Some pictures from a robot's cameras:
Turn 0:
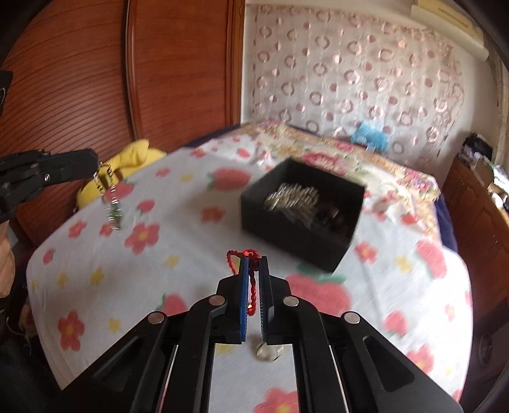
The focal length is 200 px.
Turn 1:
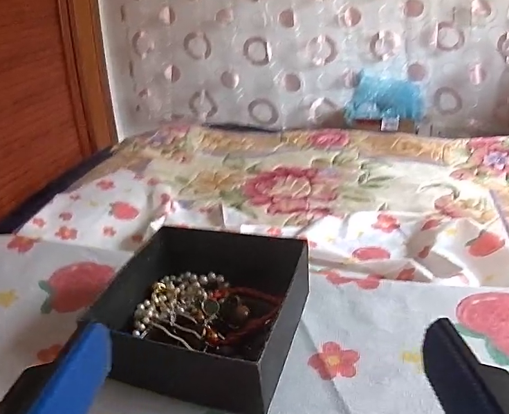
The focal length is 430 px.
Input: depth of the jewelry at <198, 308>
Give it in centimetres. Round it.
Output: Somewhere near 30 cm.
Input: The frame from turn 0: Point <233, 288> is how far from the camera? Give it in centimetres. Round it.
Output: I'd say 9 cm.
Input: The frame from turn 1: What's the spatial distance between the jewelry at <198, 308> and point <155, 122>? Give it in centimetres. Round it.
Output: Straight line: 218 cm.
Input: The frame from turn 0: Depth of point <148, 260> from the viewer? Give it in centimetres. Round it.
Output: Approximately 21 cm.
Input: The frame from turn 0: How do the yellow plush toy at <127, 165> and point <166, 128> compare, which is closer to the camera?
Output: The yellow plush toy at <127, 165> is nearer the lens.
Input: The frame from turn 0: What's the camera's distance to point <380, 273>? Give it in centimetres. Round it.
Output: Roughly 20 cm from the viewpoint.
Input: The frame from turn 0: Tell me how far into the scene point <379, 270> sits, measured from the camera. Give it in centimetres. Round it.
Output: I'd say 20 cm.
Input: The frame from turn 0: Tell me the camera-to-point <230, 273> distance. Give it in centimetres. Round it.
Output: Roughly 20 cm from the viewpoint.
